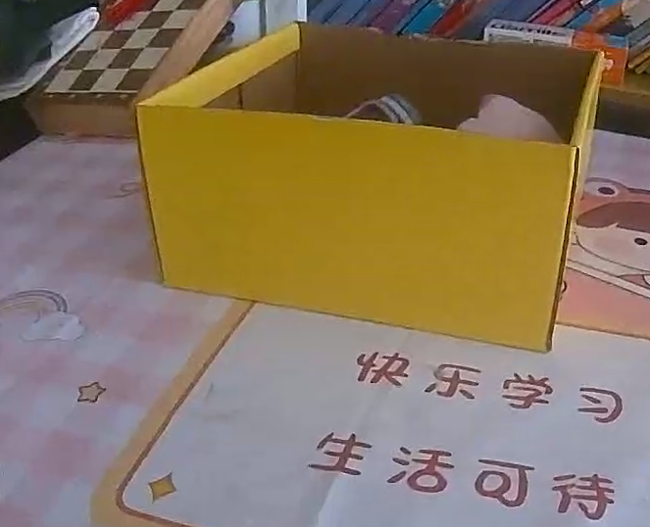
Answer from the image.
From where this photo was taken, how far away is point (523,190)? Use m.

0.33 meters

How far away from the viewer does point (8,35) sit? Use m.

0.72 meters

Say which is more distant from the camera: point (147,511) or point (447,315).

Point (447,315)

Checking: how far is point (524,71) from my camera right now? Use m.

0.51 meters

how far between point (144,43) and point (8,35)
Use m.

0.16 meters

need distance point (524,71) to point (422,189)
Use m.

0.21 meters

